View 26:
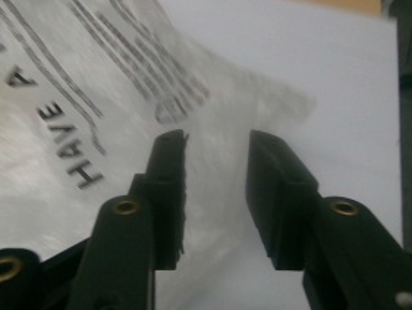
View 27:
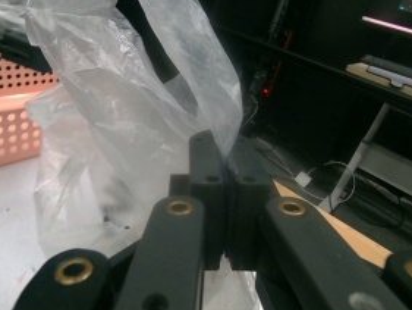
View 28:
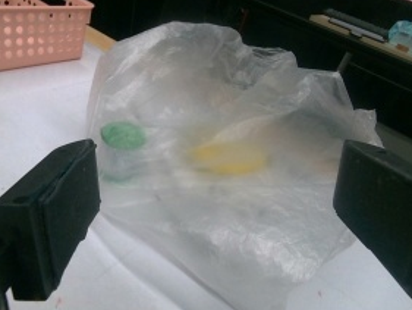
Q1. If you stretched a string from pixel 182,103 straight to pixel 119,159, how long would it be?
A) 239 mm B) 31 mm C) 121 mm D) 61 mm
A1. C

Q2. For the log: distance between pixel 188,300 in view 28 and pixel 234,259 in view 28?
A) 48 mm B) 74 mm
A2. A

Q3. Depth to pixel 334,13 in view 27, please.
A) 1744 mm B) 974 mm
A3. A

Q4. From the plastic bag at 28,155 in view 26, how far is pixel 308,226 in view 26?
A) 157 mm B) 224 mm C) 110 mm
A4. A

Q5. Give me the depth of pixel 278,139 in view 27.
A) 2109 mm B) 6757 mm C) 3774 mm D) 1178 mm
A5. A

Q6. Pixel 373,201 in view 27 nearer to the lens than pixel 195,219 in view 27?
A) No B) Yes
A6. A

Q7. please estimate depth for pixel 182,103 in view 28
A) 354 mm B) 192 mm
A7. A

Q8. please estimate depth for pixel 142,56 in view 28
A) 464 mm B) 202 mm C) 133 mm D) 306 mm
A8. D

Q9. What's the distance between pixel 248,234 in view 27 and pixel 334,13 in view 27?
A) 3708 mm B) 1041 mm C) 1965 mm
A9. C

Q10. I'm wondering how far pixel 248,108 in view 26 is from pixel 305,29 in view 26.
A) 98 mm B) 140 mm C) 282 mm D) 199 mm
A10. A

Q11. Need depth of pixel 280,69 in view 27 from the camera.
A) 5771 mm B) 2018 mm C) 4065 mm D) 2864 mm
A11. B

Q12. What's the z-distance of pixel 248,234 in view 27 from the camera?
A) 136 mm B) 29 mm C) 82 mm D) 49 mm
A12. C

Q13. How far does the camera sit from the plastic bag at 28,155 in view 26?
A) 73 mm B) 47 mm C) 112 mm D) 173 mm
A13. D

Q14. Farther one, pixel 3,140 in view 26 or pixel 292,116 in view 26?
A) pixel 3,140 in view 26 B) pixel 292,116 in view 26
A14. B

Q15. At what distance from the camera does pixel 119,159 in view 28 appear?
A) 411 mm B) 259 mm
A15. B

